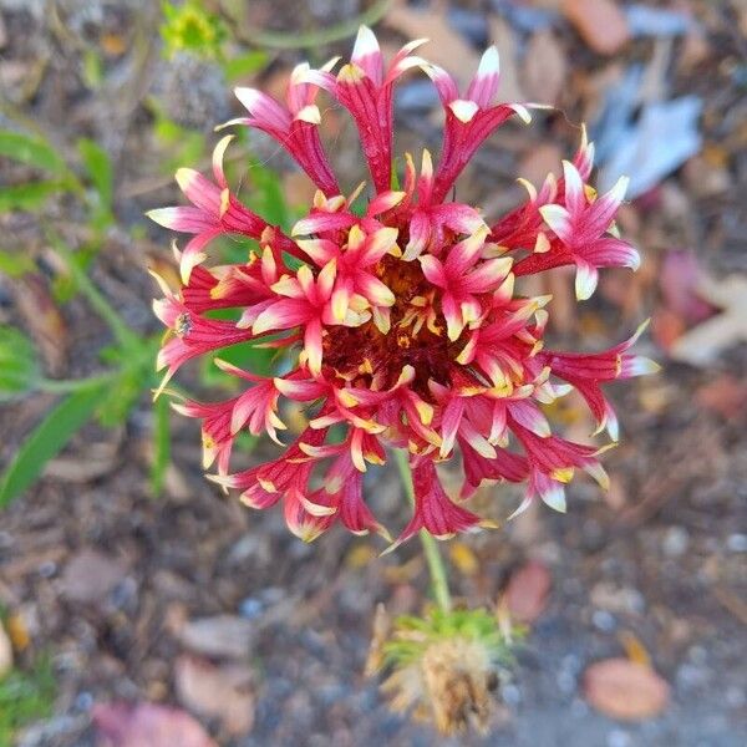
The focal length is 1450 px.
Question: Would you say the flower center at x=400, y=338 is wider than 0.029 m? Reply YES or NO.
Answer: NO

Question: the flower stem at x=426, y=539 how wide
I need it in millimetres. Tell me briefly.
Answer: In reality, the flower stem at x=426, y=539 is 2 mm wide.

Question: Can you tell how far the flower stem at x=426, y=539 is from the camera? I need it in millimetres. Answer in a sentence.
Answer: Seen from the camera, the flower stem at x=426, y=539 lies at a depth of 227 mm.

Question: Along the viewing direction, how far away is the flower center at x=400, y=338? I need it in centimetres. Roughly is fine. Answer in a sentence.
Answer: The camera sees the flower center at x=400, y=338 at a depth of 20 cm.

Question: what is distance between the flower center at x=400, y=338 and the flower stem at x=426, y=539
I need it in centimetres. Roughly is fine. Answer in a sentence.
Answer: The distance separating the flower center at x=400, y=338 and the flower stem at x=426, y=539 is roughly 4 cm.

